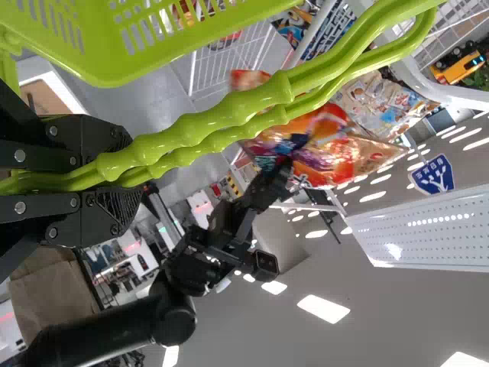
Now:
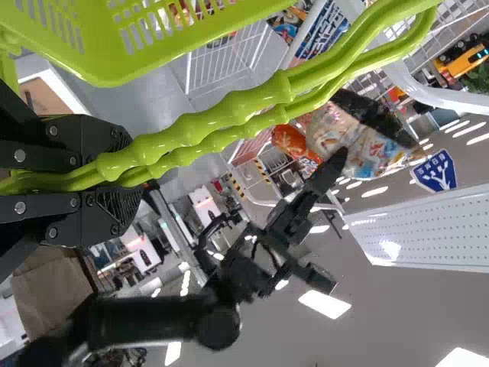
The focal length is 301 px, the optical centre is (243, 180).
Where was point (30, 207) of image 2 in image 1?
on the gripper
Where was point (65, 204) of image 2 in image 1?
on the gripper
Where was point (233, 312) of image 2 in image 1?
moved
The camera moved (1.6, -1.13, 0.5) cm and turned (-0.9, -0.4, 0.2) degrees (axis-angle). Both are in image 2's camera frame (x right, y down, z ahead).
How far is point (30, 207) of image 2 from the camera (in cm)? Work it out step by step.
Match in image 1: it moves with the camera, so can't triangulate
Depth ≈ 12.4 cm
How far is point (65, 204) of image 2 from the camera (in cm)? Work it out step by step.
Match in image 1: it moves with the camera, so can't triangulate
Depth ≈ 14.2 cm
